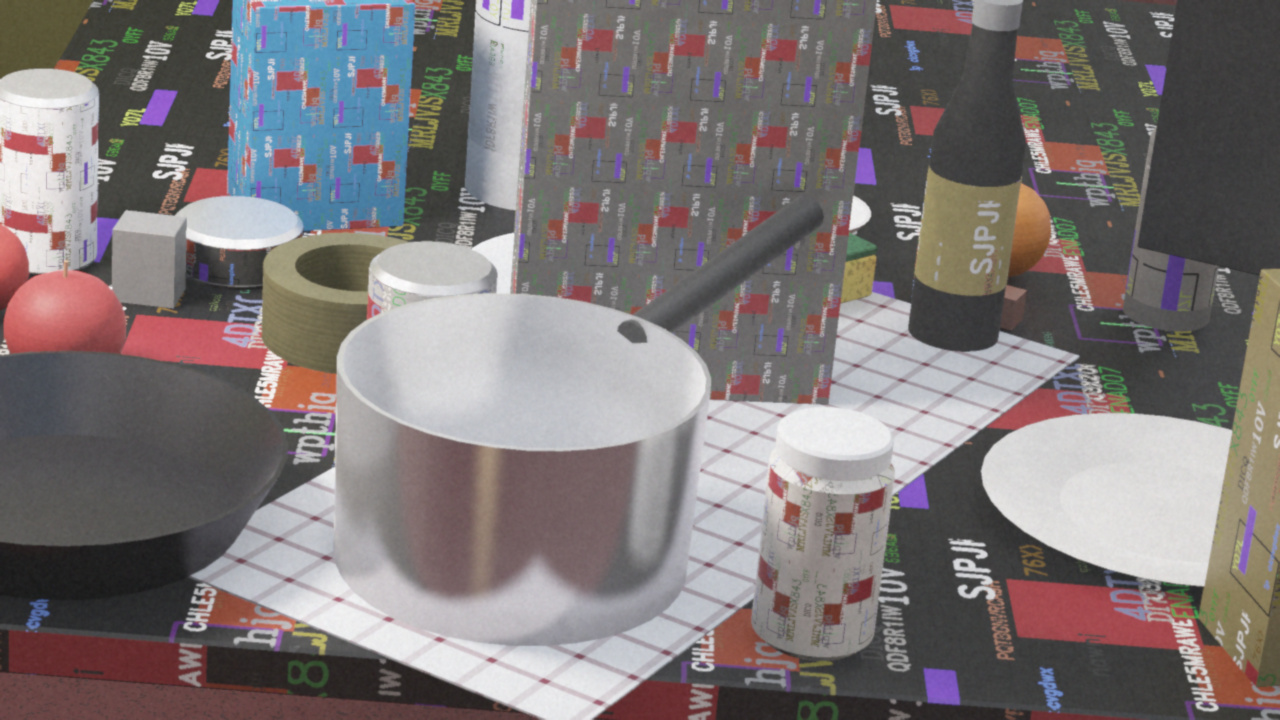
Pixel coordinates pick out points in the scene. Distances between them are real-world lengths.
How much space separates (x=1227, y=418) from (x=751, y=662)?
47.3 cm

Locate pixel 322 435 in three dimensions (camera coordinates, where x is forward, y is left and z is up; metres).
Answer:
(1.802, 0.187, -0.044)

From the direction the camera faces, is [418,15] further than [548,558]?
Yes

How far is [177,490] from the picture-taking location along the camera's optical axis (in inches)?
67.38

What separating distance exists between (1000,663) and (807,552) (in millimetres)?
130

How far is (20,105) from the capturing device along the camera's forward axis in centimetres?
192.9

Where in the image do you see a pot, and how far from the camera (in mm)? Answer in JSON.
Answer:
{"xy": [523, 508], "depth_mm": 1557}

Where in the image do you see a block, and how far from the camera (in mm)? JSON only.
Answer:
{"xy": [149, 259], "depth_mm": 1938}

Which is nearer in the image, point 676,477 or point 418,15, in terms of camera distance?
point 676,477

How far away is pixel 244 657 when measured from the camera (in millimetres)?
1575

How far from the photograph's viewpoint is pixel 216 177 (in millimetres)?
2166

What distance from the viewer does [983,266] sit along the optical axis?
1967 millimetres

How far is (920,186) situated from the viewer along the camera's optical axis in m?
2.267

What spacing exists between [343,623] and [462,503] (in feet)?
0.326

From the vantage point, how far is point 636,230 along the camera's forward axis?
183.8 cm

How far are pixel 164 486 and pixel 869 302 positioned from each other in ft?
1.808

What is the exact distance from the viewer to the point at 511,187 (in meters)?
2.150

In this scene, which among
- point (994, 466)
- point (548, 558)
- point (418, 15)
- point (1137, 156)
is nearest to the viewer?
point (548, 558)

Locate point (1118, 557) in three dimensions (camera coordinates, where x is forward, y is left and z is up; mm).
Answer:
(1719, -269, -111)
